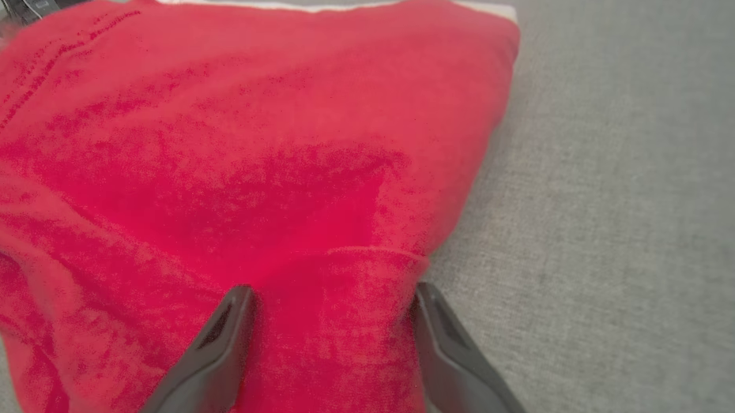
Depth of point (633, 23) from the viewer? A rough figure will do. 0.18 metres
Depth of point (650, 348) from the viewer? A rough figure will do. 0.09 metres
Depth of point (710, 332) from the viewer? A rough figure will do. 0.09 metres
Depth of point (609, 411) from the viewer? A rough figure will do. 0.08 metres
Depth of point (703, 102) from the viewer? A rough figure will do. 0.14 metres
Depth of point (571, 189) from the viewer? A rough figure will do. 0.12 metres
